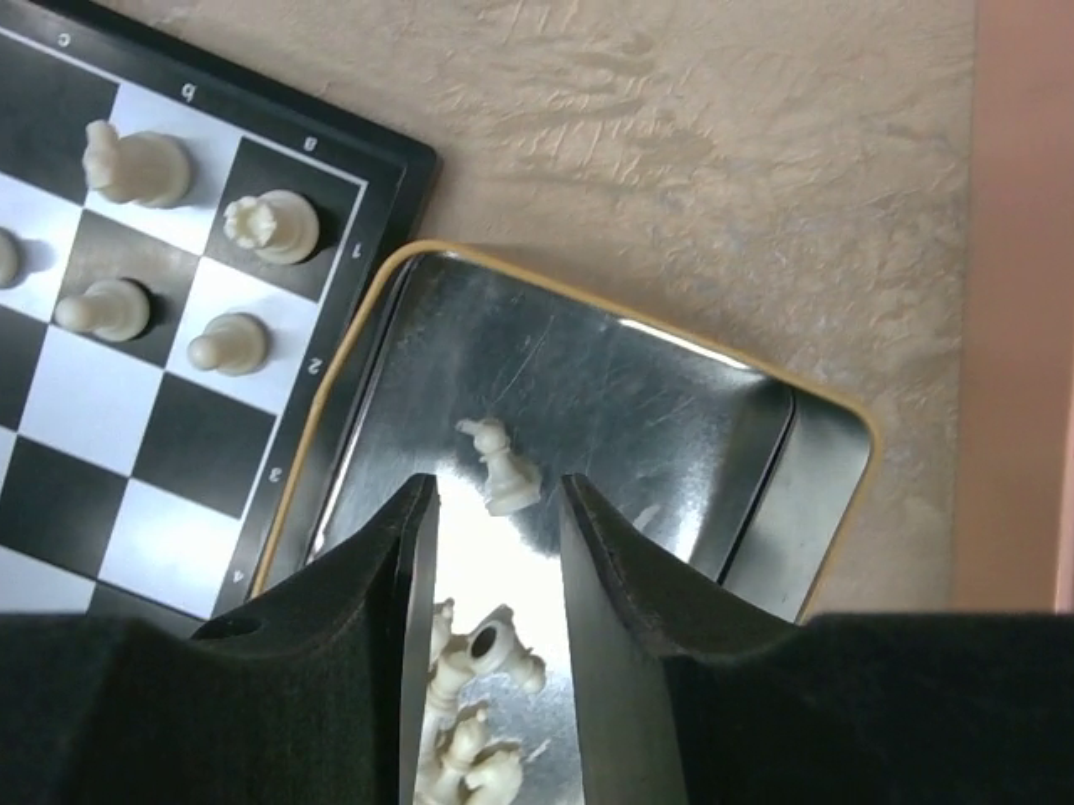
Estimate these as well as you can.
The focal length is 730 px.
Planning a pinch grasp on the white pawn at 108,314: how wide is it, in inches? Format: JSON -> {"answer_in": 0.6}
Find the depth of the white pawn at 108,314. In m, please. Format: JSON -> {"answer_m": 0.177}
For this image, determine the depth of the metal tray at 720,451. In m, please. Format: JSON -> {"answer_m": 0.205}
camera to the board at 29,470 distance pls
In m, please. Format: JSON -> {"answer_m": 0.194}
